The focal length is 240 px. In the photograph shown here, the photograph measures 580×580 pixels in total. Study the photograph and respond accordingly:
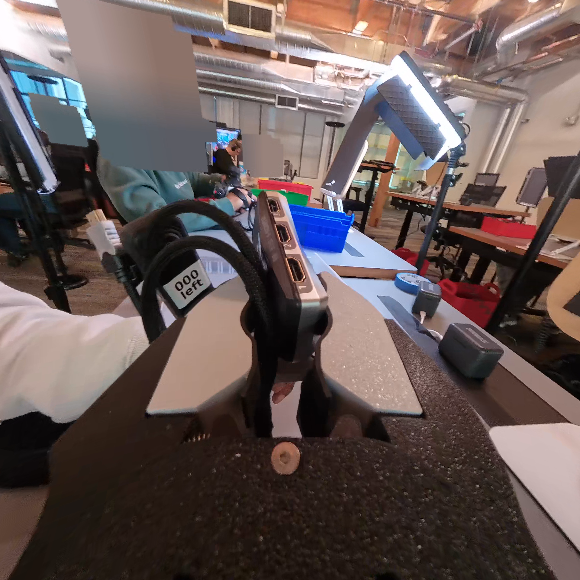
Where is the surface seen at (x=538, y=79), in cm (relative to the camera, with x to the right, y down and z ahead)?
(415.0, -351.9, 406.4)

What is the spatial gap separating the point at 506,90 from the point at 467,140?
2.685 feet

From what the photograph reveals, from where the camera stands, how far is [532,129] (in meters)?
4.121

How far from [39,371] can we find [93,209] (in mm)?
2927

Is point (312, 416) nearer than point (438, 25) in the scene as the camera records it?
Yes

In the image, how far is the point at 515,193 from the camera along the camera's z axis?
4.301 m

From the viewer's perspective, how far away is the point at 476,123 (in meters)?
4.598

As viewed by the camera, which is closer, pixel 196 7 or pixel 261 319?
pixel 261 319

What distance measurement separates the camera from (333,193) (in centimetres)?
103.9

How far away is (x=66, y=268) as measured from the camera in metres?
2.107

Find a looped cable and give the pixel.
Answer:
[201,244]

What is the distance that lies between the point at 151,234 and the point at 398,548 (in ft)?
0.638

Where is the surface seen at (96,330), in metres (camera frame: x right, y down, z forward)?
(-0.201, 0.042, 0.254)

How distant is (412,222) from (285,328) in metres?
5.533

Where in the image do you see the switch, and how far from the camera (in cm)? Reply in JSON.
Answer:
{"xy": [284, 279], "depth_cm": 9.9}

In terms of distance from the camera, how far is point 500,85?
3972mm

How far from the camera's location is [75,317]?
27.8 centimetres

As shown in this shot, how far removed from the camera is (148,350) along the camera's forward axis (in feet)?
0.258

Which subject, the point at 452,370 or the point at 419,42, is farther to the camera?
the point at 419,42
